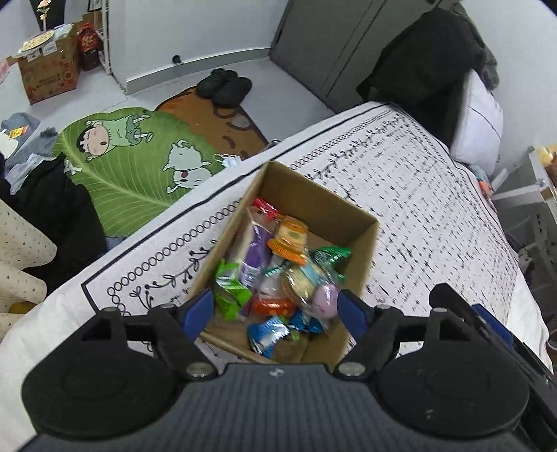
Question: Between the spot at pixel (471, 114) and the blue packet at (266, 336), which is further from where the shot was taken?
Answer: the spot at pixel (471, 114)

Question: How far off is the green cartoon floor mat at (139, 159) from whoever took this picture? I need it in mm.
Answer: 813 millimetres

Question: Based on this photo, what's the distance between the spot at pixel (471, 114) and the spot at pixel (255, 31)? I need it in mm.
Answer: 1193 millimetres

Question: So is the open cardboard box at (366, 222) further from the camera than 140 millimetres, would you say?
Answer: yes

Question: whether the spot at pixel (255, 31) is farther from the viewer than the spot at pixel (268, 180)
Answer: yes

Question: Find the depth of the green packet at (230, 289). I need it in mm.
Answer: 231 millimetres

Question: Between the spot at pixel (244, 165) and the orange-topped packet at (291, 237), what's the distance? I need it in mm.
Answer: 166 millimetres

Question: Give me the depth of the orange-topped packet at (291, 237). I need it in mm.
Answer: 281 millimetres

